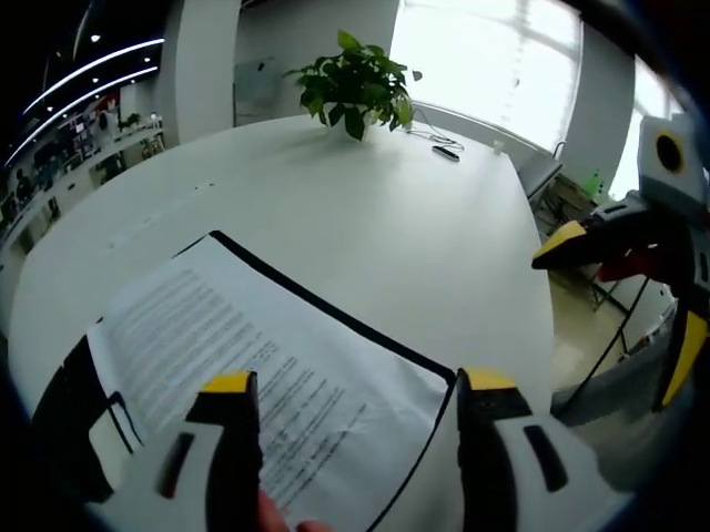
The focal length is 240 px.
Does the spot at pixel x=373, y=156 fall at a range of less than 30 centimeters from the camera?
Nope

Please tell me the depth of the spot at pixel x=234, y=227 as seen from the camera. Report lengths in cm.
Maybe 27.5 centimeters.

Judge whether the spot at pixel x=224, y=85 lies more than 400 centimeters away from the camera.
Nope

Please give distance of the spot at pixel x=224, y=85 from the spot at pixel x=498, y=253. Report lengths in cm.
Estimated: 299.6 centimeters.

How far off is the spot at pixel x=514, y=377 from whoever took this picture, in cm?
That's 16.6 centimeters.

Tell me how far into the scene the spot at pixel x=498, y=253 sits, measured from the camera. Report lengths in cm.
31.0 centimeters, roughly.

